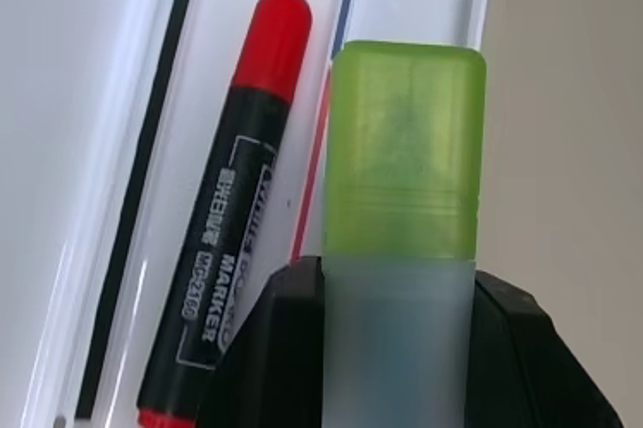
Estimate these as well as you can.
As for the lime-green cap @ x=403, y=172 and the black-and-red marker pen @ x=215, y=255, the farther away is the black-and-red marker pen.
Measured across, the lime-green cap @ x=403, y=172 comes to 1.0 inches.
